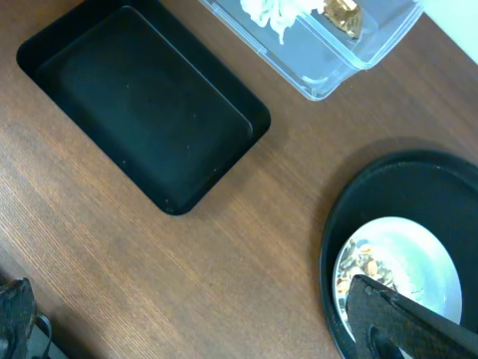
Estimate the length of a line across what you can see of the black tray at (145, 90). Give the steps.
True size ≈ 19.6 cm
Edge pixels: (93, 140), (194, 38)
Size in pixels = √((194 - 93)² + (140 - 38)²) = 144 px
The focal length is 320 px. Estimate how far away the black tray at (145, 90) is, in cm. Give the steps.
Distance = focal length × true size / size in pixels = 320 × 19.6 / 144 = 43.6 cm
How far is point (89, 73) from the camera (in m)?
0.417
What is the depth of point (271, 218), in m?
0.427
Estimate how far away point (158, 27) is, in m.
0.446
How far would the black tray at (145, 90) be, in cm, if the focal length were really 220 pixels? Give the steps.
Distance = focal length × true size / size in pixels = 220 × 19.6 / 144 = 29.9 cm
